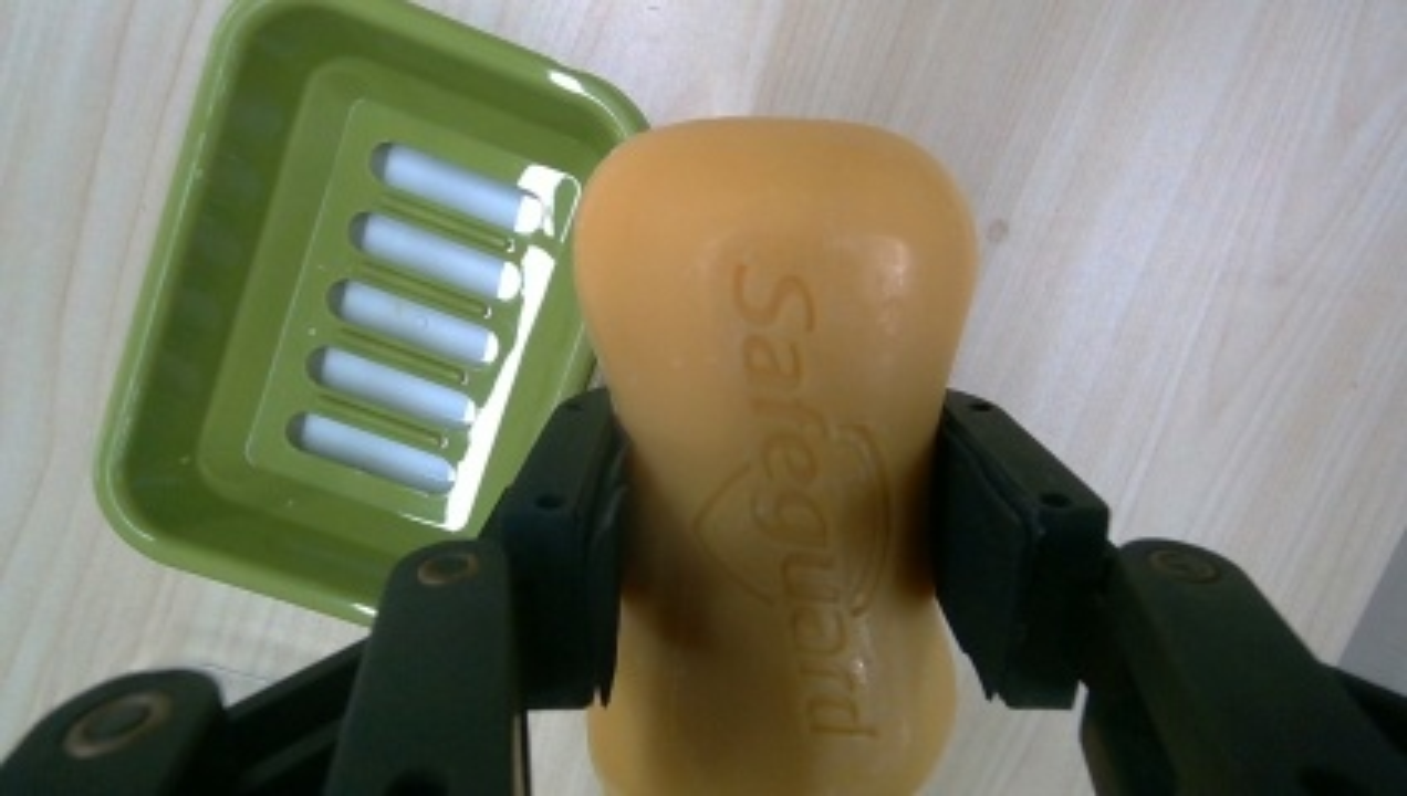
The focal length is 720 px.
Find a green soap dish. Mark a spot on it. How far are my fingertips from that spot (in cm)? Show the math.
Where the fingertips would meet: pixel (765, 446), depth ≈ 11.4 cm
Green soap dish: pixel (360, 356), depth ≈ 17.6 cm
Forward = object depth − fingertip depth = 17.6 − 11.4 = 6.2 cm
Right of the fingertips ≈ -9.4 cm
Down from the fingertips ≈ -1.8 cm
Distance = √(forward² + right² + down²) = √(6.2² + (-9.4)² + (-1.8)²) = 11.4 cm
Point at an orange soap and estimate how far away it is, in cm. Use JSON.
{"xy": [778, 243], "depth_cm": 7.4}
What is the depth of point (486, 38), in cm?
14.6
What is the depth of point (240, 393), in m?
0.17
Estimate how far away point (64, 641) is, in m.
0.19
